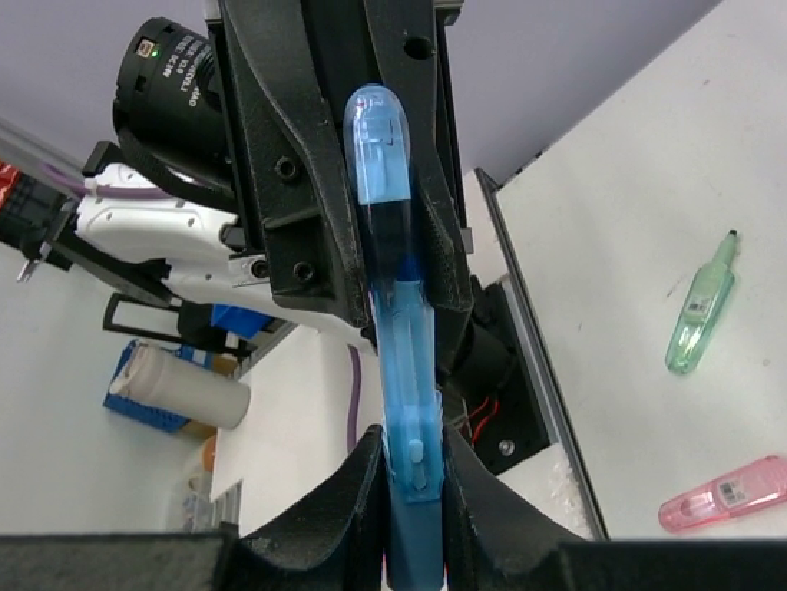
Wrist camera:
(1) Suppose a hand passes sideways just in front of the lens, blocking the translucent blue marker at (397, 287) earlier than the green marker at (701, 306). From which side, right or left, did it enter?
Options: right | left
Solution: left
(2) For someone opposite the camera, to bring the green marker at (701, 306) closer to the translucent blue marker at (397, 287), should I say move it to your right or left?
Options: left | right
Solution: right
